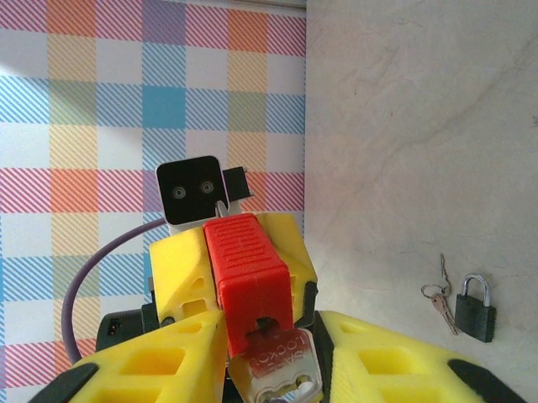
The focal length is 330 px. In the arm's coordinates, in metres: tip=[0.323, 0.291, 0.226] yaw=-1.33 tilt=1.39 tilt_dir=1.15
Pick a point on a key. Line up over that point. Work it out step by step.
Key: at (438, 300)
Spot straight below the gripper: (270, 327)
Offset right in the picture ~ -0.190 m (measured in the arm's xy plane; from this camera angle, the point appears right of the landing spot)
Offset up in the picture ~ -0.016 m (measured in the arm's xy plane; from this camera angle, the point appears above the landing spot)
Picture right, in the arm's axes = (cos(yaw), sin(yaw)) = (cos(-1.33), sin(-1.33)) = (0.238, -0.971)
Picture up, in the arm's axes = (-sin(yaw), cos(yaw)) = (0.971, 0.238)
Move = offset right * picture right + offset up * picture up = -0.190 * (0.238, -0.971) + (-0.016) * (0.971, 0.238) = (-0.061, 0.181) m
Goal = tip + move = (0.323, 0.291) + (-0.061, 0.181) = (0.262, 0.472) m
Distance to move = sqrt((-0.061)**2 + 0.181**2) = 0.191 m
Lined up to begin with (within 0.02 m)? 0.191 >= 0.02, so no
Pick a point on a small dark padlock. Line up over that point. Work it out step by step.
Small dark padlock: at (475, 314)
Spot straight below the gripper: (270, 327)
Offset right in the picture ~ -0.141 m (measured in the arm's xy plane; from this camera angle, the point appears right of the landing spot)
Offset up in the picture ~ -0.023 m (measured in the arm's xy plane; from this camera angle, the point appears above the landing spot)
Picture right, in the arm's axes = (cos(yaw), sin(yaw)) = (cos(-1.33), sin(-1.33)) = (0.238, -0.971)
Picture up, in the arm's axes = (-sin(yaw), cos(yaw)) = (0.971, 0.238)
Move = offset right * picture right + offset up * picture up = -0.141 * (0.238, -0.971) + (-0.023) * (0.971, 0.238) = (-0.056, 0.131) m
Goal = tip + move = (0.323, 0.291) + (-0.056, 0.131) = (0.267, 0.422) m
Distance to move = sqrt((-0.056)**2 + 0.131**2) = 0.142 m
Lined up to begin with (within 0.02 m)? 0.142 >= 0.02, so no
